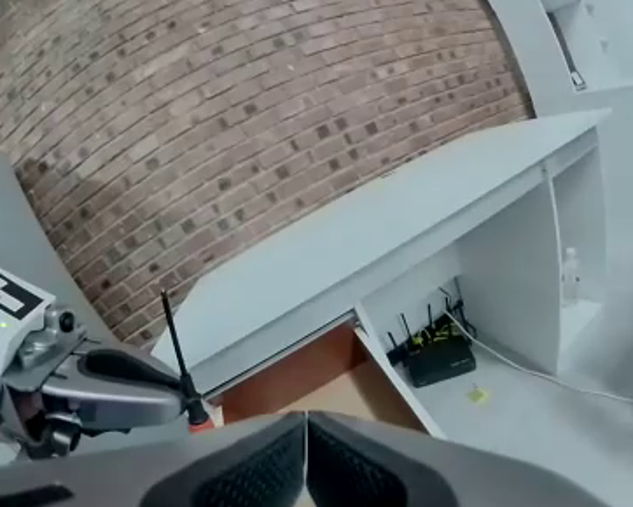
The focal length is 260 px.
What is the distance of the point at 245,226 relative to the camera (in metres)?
0.884

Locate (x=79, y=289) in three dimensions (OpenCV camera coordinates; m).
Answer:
(-0.793, 0.105, 0.693)

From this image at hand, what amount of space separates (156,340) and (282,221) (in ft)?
2.116

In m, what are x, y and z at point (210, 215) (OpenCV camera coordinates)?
(-0.353, -0.130, 0.847)

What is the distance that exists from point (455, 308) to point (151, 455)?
121.3 cm

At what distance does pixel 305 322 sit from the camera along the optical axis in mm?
393

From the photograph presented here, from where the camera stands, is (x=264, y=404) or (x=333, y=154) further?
(x=333, y=154)

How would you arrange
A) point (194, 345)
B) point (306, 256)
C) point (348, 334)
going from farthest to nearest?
point (306, 256), point (348, 334), point (194, 345)

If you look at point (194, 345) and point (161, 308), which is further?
point (161, 308)

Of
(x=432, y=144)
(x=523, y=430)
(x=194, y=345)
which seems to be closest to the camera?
(x=194, y=345)

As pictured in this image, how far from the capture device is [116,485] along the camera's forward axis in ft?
0.125

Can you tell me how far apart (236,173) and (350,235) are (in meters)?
0.546

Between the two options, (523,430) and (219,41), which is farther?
(219,41)

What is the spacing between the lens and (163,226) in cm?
80.8

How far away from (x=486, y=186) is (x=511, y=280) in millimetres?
526

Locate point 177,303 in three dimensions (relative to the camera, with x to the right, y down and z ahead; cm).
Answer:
(-49.4, 17.2, 85.7)

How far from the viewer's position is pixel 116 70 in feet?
2.211

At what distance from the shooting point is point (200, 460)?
58 mm

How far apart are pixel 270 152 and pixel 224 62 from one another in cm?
35.9

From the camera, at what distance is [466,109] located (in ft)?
3.459

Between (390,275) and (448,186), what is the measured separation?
0.691 feet

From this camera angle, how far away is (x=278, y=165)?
88.3 cm

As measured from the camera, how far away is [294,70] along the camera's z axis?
2.760ft
